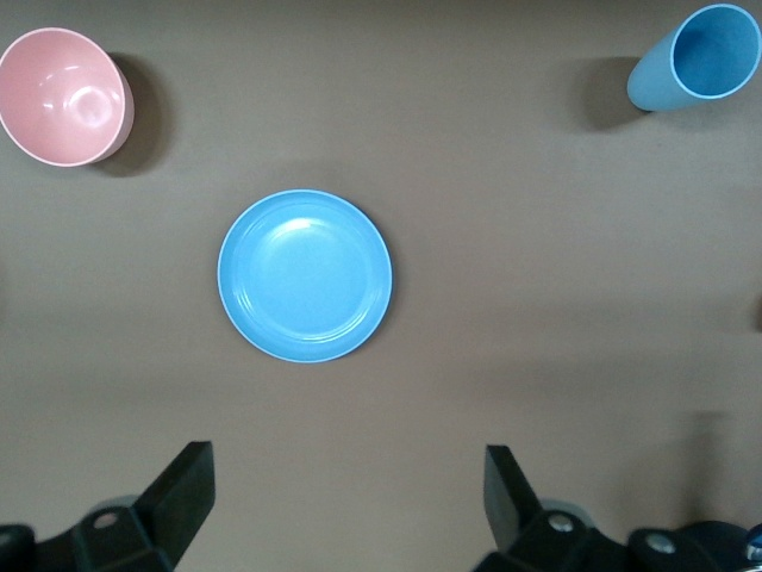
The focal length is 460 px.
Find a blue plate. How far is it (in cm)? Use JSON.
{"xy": [306, 275], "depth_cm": 53.7}
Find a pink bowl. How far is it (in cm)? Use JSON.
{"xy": [63, 95], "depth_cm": 50.2}
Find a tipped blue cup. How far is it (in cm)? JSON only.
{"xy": [695, 56], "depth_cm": 46.7}
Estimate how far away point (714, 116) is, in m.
0.50
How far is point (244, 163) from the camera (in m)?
0.53
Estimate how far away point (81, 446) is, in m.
0.58
